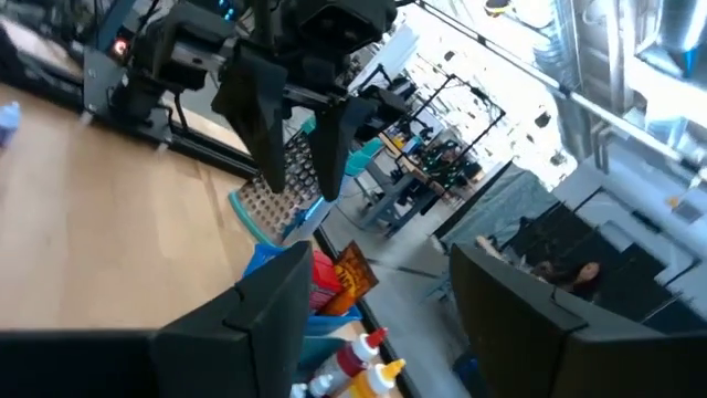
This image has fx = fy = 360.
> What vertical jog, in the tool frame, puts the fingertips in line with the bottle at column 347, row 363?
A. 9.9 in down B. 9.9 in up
A
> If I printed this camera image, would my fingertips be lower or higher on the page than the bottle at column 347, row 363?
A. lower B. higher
B
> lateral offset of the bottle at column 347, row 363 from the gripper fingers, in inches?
0.6 in left.
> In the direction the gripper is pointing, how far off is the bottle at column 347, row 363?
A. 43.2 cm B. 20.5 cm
B
